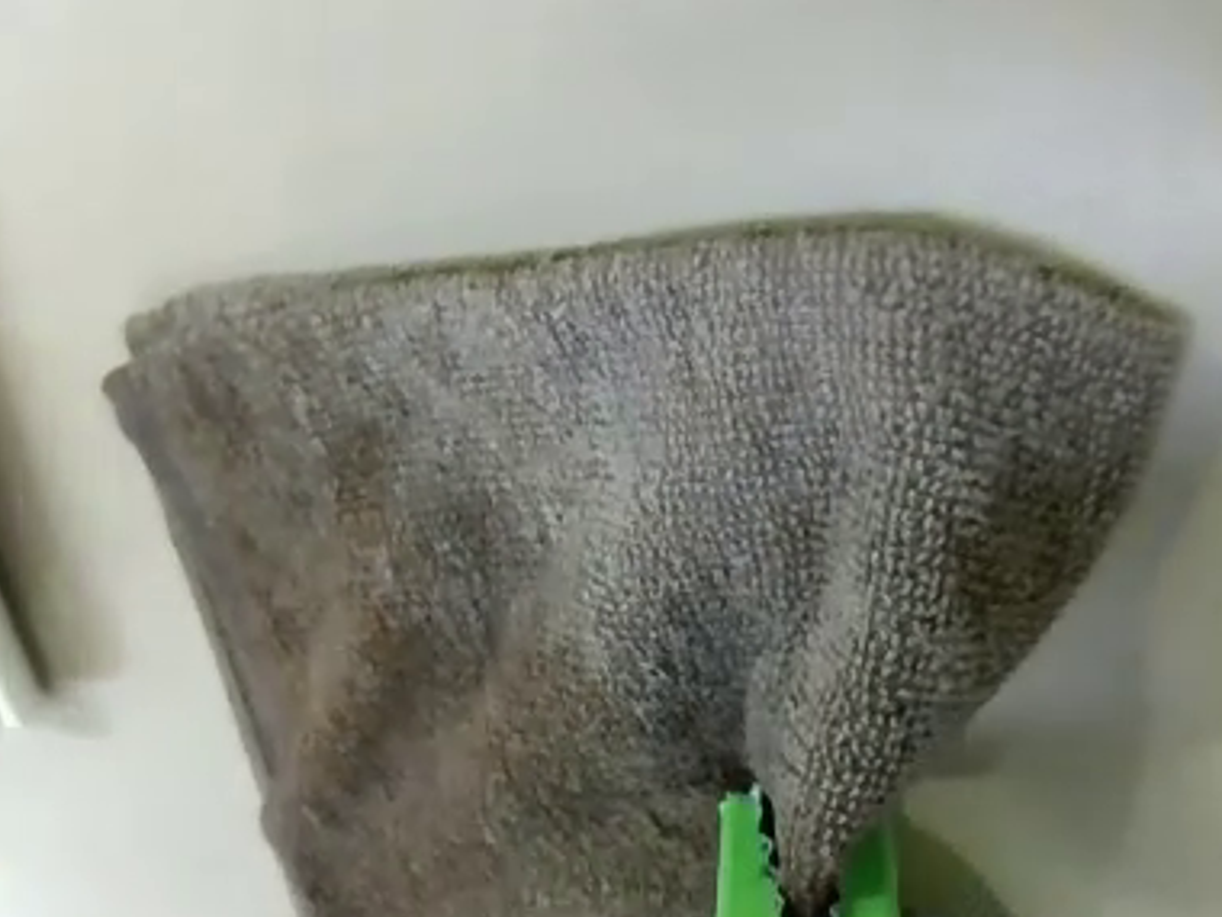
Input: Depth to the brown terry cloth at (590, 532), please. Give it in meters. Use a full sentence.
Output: In this image, the depth of the brown terry cloth at (590, 532) is roughly 0.146 m.
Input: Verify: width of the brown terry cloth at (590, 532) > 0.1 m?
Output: nope
